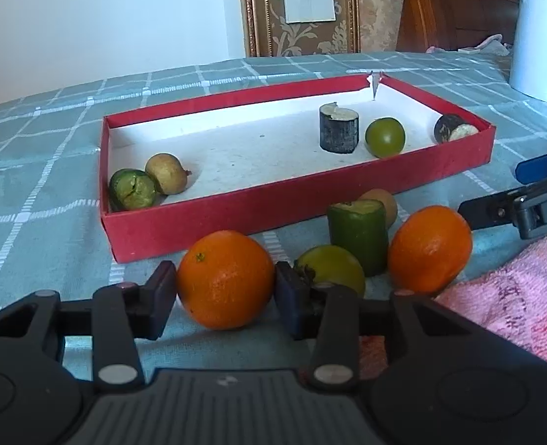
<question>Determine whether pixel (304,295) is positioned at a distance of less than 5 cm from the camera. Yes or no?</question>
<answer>No</answer>
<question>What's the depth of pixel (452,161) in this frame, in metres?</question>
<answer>0.26</answer>
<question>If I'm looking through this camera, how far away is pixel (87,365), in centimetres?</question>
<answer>14</answer>
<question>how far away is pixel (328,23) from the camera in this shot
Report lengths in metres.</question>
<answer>0.95</answer>
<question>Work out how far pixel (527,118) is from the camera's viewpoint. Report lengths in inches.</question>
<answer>16</answer>
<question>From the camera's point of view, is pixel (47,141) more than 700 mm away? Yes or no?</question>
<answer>No</answer>
